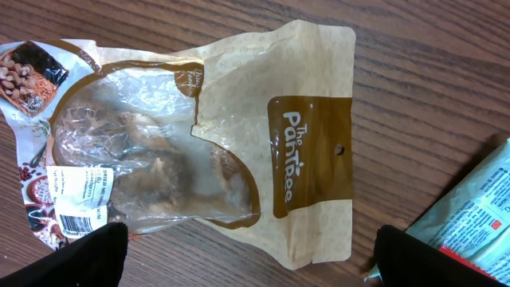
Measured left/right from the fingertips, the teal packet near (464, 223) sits 12.9 cm to the right.
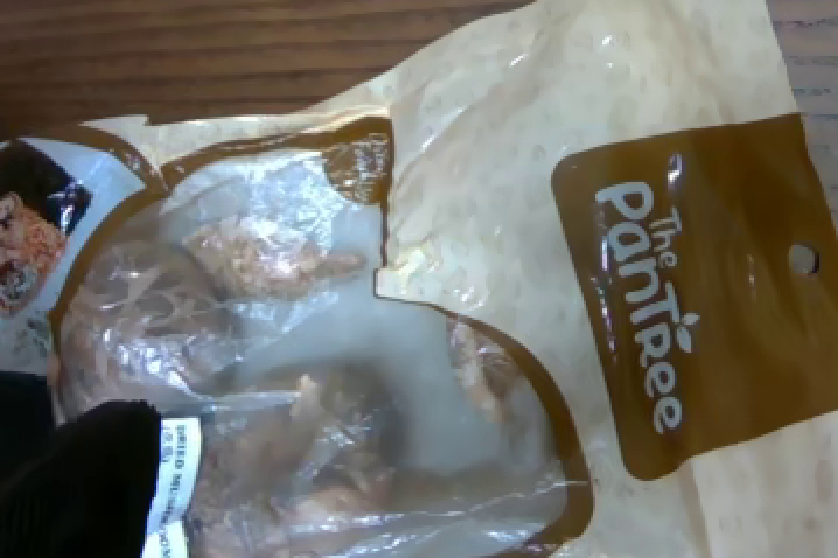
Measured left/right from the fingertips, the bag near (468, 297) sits 1.3 cm to the left.
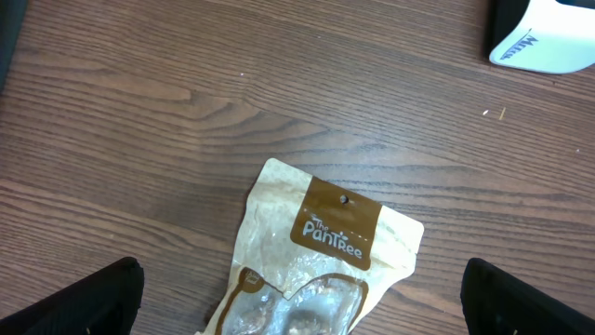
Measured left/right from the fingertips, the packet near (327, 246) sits 2.6 cm to the right.
